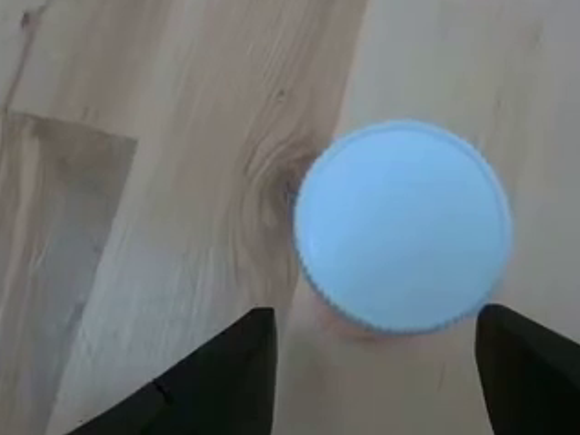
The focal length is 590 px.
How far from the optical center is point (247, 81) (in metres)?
0.145

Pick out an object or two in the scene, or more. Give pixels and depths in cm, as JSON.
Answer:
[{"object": "orange bottle", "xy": [403, 229], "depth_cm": 6.9}]

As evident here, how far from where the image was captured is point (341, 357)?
12.8cm

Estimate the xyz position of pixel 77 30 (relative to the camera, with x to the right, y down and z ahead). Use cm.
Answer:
(-5.2, -4.6, 14.9)

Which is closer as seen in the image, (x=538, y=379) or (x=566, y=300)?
(x=538, y=379)

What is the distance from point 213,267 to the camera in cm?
13.4

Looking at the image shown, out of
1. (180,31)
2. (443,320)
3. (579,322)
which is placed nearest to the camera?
(443,320)

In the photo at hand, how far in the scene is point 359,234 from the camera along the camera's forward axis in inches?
2.72

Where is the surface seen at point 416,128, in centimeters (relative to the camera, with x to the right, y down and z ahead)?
(1.6, -1.1, 7.3)

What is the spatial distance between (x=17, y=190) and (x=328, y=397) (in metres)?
0.085

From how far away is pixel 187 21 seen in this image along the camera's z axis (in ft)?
0.490

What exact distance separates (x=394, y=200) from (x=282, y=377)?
69 mm

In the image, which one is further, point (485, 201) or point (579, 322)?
point (579, 322)

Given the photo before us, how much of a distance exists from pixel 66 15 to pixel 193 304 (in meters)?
0.079

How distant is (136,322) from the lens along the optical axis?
0.430 feet

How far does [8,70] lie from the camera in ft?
0.482

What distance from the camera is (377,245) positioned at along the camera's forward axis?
0.226 ft

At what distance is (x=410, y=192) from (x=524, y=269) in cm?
7.4
